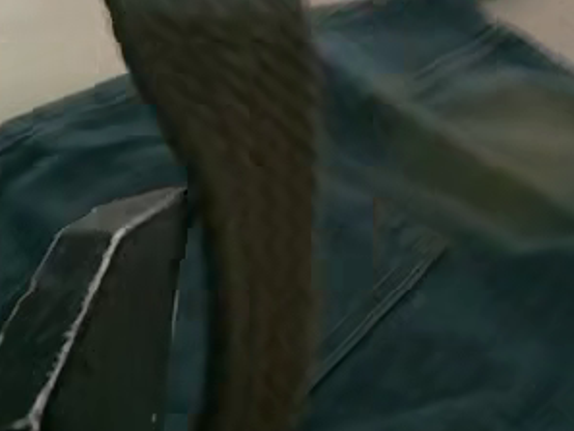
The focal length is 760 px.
In this picture, how far from the camera is the spot at pixel (464, 250), in centimetres? Answer: 31.7 cm
What's the distance to the spot at pixel (445, 298) from the camera position, in centimetres? Answer: 29.1 cm
Would you say the spot at pixel (308, 111) sits under 5 cm away from the camera? Write 1 for yes and 0 for no. Answer: 0
Please tell me whether the spot at pixel (453, 308) or the spot at pixel (62, 343) is farther from the camera. Answer: The spot at pixel (453, 308)
How far into the scene is the spot at pixel (495, 323), counting from the camera, in centimetres? Answer: 28.4 cm
What's the length of the vector from the spot at pixel (445, 298) to the spot at pixel (145, 217), in centimetres? Answer: 21.8 cm
I'd like the distance from the camera to the spot at pixel (145, 217). (Unit: centimetres) Answer: 8.9 cm
